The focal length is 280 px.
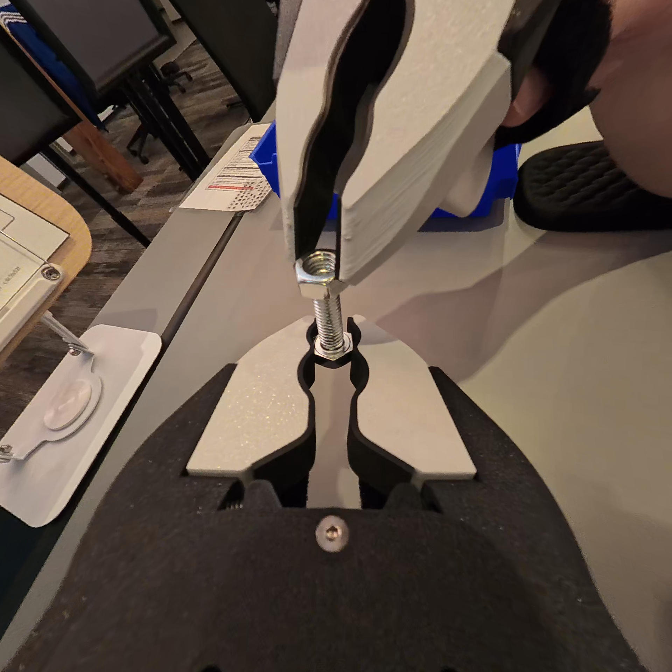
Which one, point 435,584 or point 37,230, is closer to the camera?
point 435,584

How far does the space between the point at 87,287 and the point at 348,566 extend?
100.44 inches

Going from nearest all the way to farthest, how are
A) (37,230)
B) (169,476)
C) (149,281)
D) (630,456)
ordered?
(169,476)
(630,456)
(37,230)
(149,281)

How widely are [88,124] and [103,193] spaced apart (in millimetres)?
662

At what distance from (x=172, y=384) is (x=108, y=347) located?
14.3 centimetres

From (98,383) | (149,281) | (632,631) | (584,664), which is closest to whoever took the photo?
(584,664)

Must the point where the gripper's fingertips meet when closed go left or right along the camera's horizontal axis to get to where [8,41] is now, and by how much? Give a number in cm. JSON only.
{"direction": "left", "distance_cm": 72.0}

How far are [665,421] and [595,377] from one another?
4.5cm

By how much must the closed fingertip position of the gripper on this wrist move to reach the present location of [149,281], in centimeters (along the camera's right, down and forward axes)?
(-29.6, -8.0, 30.6)

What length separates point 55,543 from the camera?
272 millimetres

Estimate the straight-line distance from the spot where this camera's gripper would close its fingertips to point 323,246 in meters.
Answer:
0.259

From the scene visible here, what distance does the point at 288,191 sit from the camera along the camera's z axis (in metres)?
0.084

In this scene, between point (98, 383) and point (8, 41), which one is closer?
point (98, 383)

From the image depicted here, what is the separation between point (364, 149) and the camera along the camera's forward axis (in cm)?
6.9

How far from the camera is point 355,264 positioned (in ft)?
0.257

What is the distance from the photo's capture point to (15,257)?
0.241 metres

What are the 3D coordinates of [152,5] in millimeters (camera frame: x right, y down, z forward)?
(-399, -720, 613)

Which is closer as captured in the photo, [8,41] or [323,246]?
[323,246]

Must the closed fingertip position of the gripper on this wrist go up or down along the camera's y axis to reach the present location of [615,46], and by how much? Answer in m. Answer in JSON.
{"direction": "up", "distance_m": 0.093}

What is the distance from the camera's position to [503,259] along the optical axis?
293 mm

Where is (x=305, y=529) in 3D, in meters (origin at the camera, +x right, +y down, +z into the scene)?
(-0.005, 0.034, 0.050)

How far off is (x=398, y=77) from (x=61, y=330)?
43.0 cm

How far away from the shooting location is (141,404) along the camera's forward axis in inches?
12.91

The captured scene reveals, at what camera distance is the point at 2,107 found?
63.5cm

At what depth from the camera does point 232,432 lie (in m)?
0.071

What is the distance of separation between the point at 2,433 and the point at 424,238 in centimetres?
219.8

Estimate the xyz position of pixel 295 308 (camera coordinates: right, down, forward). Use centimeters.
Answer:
(-4.9, -3.2, 33.7)
